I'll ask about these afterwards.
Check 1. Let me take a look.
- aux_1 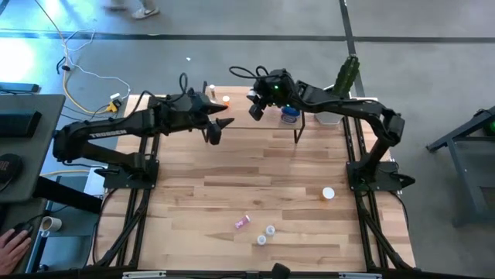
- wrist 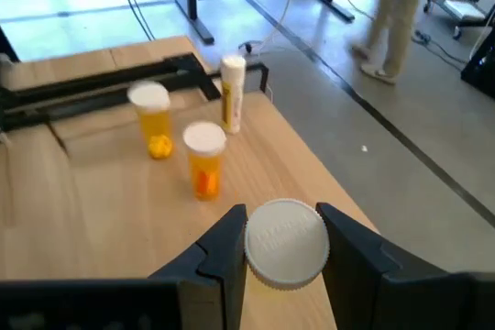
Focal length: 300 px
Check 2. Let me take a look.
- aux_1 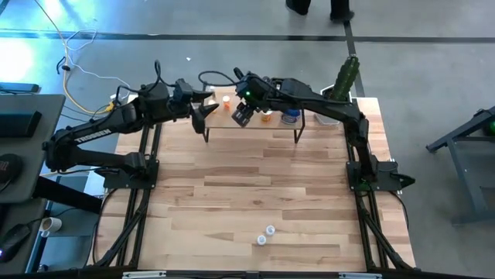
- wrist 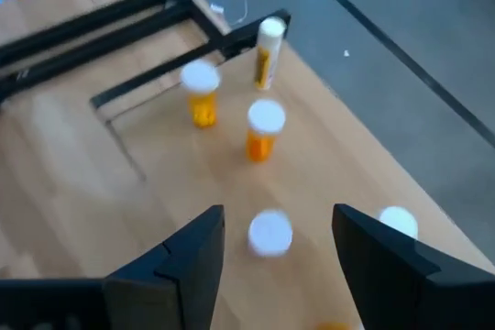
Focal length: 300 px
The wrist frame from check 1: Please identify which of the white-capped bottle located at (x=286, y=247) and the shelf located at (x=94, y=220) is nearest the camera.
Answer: The white-capped bottle
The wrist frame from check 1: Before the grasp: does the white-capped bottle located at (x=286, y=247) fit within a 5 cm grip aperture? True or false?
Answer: True
